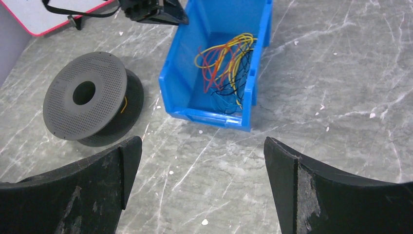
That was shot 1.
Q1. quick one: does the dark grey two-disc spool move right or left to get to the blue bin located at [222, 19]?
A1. Right

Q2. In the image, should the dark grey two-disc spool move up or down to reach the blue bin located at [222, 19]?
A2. Up

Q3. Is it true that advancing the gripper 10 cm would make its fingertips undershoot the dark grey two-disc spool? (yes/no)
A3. Yes

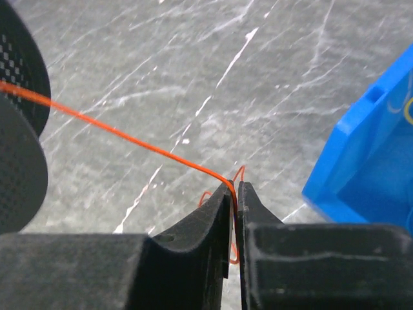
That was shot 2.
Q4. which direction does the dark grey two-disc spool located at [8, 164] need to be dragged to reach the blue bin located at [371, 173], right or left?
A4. Right

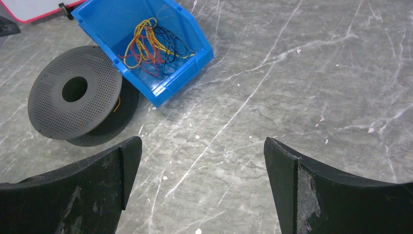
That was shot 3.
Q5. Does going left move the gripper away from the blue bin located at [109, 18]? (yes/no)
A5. No

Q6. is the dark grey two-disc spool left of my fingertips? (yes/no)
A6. Yes

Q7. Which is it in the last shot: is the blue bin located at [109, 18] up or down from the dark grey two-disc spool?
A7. Up

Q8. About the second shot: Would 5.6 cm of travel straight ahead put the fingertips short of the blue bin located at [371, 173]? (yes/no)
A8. Yes

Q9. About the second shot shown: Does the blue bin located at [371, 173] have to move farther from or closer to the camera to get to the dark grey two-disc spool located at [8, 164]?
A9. Closer

